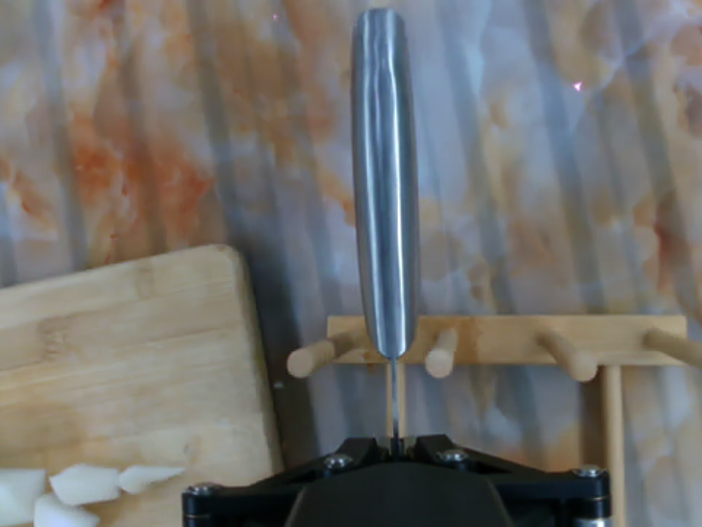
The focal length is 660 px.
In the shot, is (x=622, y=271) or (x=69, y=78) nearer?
(x=622, y=271)

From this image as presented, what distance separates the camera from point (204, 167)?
0.335 metres

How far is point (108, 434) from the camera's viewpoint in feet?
1.041

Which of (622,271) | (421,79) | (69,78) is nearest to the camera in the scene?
(622,271)

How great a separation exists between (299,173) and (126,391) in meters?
0.130

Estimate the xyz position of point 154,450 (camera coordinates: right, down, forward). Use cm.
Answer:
(-9.0, 8.6, 31.3)

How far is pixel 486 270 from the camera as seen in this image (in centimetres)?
30.6

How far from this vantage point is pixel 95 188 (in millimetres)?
344

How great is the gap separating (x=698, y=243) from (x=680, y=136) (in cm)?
4.9

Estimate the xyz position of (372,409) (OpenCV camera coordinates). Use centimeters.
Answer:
(1.0, 6.9, 31.3)

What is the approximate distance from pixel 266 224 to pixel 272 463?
0.112m

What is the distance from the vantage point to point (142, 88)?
1.123 ft

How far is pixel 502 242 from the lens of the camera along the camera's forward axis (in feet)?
1.003

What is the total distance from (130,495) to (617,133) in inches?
11.02

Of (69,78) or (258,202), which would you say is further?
(69,78)

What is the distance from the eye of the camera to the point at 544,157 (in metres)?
0.304

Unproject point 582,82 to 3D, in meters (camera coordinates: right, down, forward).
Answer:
(0.108, -0.084, 0.302)

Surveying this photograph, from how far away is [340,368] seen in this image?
31.7 cm

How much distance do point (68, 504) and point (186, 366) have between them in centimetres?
7.9

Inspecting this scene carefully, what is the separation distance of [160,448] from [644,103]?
0.274m

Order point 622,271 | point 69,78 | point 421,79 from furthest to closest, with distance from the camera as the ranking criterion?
point 69,78
point 421,79
point 622,271

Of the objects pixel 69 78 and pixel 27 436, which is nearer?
pixel 27 436

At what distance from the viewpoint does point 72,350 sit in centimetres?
32.3
